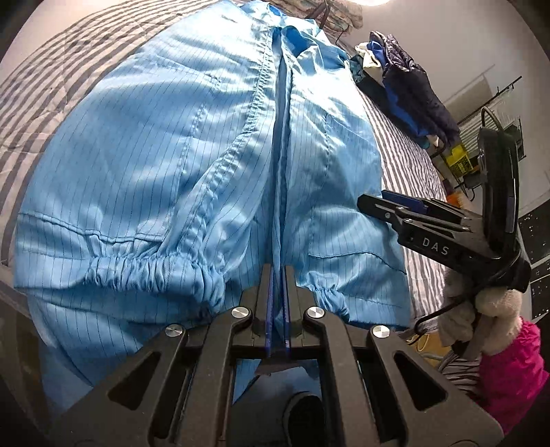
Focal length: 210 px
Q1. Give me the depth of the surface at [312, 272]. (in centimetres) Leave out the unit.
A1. 12.4

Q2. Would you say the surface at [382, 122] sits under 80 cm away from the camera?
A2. yes

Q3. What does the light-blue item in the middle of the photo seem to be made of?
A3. Thin woven fabric

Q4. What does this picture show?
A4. A black gripper reaches toward a light-blue striped garment lying on striped bedding, while a gloved hand holds another device on the right.

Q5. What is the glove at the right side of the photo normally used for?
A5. Covering and protecting a hand

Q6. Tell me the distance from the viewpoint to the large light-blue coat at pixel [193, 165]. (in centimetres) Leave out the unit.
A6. 11.8

